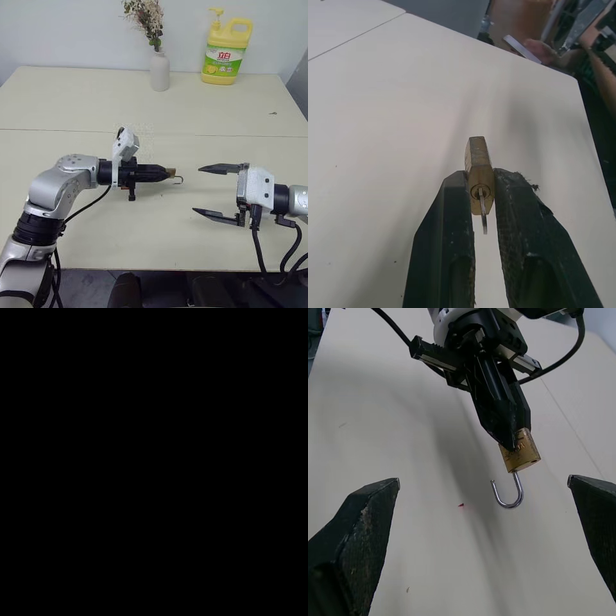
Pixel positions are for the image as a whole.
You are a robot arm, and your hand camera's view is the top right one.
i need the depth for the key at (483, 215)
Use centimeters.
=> 10 centimeters
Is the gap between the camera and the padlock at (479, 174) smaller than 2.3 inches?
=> No
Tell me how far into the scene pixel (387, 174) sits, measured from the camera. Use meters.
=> 0.23 meters
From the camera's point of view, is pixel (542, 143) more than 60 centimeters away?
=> No
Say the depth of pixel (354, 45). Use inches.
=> 15 inches
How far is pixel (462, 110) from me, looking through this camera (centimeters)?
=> 35 centimeters
